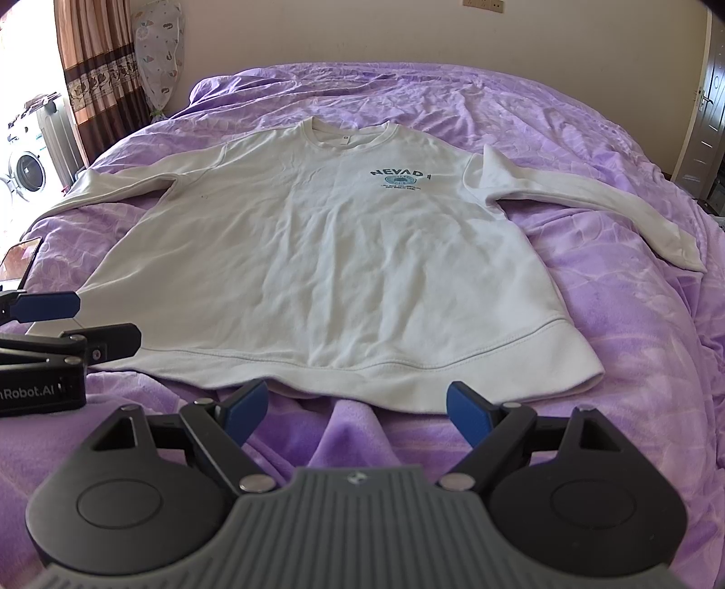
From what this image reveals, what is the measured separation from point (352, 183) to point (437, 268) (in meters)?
0.22

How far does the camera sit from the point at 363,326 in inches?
11.55

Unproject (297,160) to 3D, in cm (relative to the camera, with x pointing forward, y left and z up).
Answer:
(55.2, 10.2, 25.3)

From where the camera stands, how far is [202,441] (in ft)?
0.23

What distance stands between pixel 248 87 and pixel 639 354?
111.5cm

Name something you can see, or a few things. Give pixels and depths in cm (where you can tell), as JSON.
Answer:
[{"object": "washing machine", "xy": [25, 175]}, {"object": "bedspread", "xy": [635, 317], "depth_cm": 20.1}]

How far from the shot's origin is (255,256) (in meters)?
0.36

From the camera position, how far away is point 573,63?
139.4 cm

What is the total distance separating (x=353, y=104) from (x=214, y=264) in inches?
24.59

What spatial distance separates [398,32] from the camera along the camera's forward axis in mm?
1484

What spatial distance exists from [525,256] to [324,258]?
206 millimetres

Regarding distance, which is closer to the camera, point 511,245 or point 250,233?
point 511,245

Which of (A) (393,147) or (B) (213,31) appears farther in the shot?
(B) (213,31)

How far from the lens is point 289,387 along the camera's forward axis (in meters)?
0.21

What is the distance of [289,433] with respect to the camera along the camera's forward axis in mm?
199

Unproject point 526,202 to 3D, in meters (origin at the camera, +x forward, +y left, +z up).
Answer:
(0.424, -0.241, 0.146)

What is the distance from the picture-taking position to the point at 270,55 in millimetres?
1596

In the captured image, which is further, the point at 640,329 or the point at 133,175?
the point at 133,175
